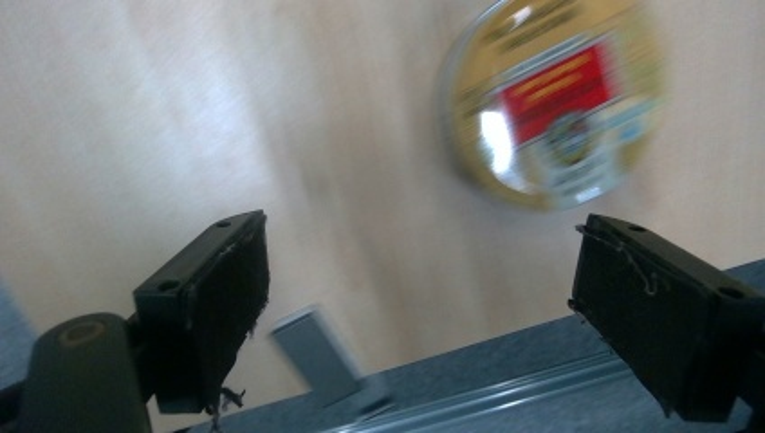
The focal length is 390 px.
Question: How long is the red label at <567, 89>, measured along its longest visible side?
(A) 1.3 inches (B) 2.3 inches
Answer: (A) 1.3 inches

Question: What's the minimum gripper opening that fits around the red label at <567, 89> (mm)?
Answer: 15 millimetres.

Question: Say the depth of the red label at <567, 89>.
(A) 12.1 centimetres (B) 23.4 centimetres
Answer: (A) 12.1 centimetres

